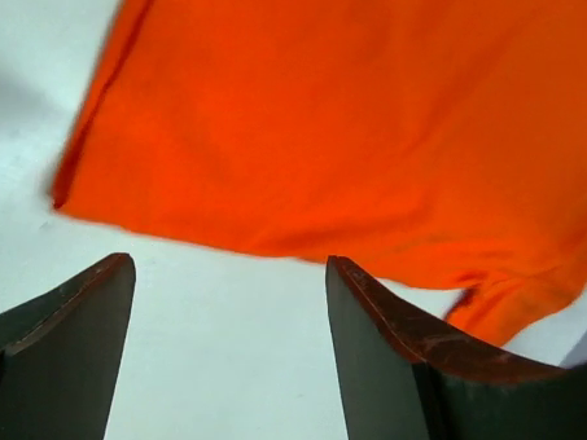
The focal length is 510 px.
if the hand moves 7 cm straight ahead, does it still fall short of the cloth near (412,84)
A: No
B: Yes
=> B
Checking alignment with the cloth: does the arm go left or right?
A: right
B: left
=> A
